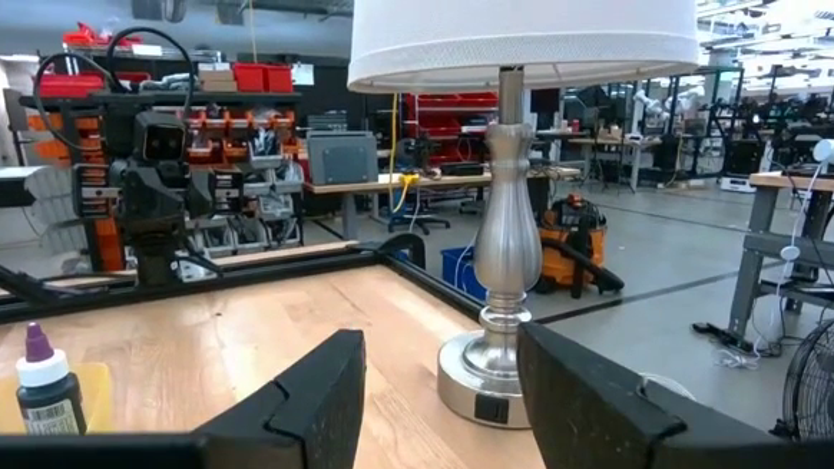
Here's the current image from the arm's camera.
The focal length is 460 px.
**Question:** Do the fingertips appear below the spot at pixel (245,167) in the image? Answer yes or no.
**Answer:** Yes.

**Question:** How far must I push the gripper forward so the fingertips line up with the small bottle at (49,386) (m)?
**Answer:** It's 0.161 metres.

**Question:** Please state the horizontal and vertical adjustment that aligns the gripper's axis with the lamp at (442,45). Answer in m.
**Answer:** It's 0.014 metres right and 0.079 metres up in the gripper's frame.

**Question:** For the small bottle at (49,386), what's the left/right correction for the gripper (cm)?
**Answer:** Maybe 24.6 centimetres left.

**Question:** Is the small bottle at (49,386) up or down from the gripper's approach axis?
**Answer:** Move down.

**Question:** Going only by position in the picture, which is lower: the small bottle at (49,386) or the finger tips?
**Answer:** In the picture, the small bottle at (49,386) appears lower than the finger tips.

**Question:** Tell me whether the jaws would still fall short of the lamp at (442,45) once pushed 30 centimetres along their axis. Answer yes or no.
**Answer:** No.

